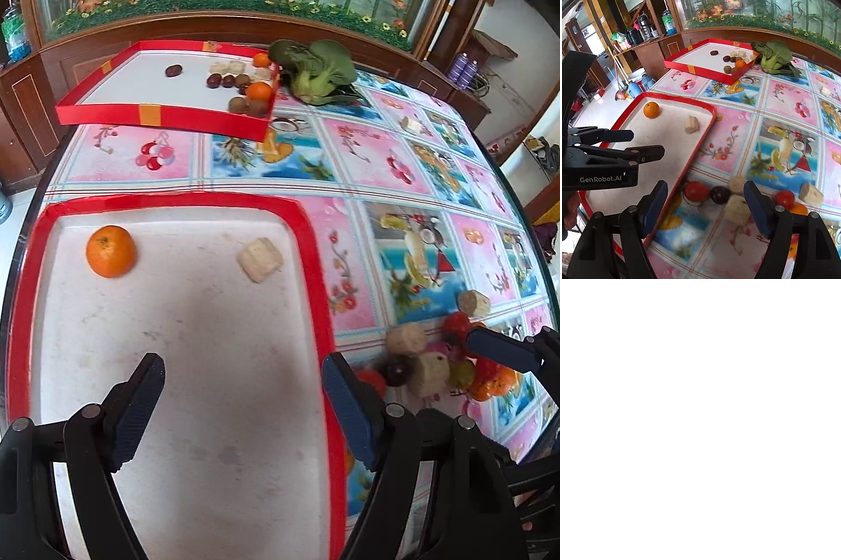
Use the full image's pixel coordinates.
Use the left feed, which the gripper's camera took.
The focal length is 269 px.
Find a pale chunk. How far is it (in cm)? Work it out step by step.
Pixel: (260, 258)
Edges: (242, 270), (278, 247)
Apparent size = √((278 − 242)² + (270 − 247)²) = 43 px
Physical size ≈ 2.8 cm
Depth = focal length × physical size ÷ apparent size = 269 × 2.8 ÷ 43 = 17.5 cm
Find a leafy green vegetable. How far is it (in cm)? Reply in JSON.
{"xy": [317, 72], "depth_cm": 26.0}
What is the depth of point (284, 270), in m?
0.201
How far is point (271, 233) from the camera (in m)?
0.212
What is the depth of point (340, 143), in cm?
27.9
